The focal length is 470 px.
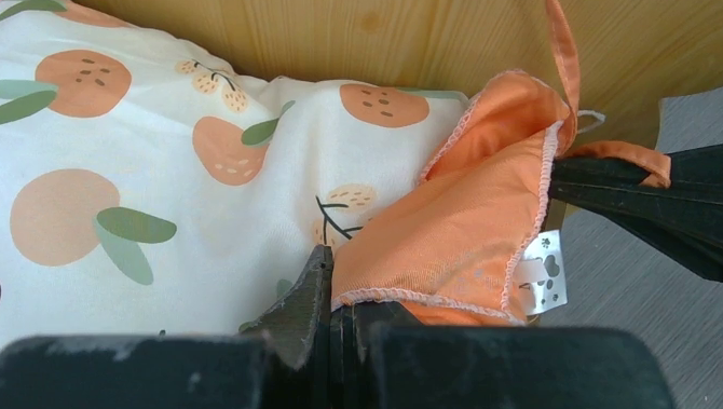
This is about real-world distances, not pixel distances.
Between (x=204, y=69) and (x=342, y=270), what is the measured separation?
0.139 m

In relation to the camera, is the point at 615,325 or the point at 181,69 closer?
the point at 181,69

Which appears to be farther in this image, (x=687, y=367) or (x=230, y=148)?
(x=687, y=367)

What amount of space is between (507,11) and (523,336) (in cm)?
16.3

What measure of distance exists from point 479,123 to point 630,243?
0.277 metres

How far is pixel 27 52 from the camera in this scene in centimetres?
18.7

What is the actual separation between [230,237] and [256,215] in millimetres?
12

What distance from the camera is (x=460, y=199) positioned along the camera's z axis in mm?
123

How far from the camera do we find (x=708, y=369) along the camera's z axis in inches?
13.72

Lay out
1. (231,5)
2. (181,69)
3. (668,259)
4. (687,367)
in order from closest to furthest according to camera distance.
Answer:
(181,69)
(231,5)
(687,367)
(668,259)

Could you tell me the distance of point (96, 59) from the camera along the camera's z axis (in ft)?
0.626

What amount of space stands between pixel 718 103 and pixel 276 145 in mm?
442

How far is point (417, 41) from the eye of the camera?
202 mm

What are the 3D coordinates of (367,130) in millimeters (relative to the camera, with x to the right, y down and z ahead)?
(2, -29, 181)

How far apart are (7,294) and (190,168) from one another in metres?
0.071

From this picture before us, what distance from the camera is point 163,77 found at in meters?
0.196

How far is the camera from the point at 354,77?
0.785ft

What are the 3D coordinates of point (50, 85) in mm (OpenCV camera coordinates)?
(-123, -47, 178)

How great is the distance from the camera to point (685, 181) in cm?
15.0

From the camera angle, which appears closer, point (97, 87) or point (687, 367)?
point (97, 87)

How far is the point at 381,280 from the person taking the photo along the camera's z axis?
0.107 meters

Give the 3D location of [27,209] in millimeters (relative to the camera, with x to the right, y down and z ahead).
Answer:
(-113, 2, 153)

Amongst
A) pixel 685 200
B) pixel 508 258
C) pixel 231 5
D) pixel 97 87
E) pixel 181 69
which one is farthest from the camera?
pixel 231 5
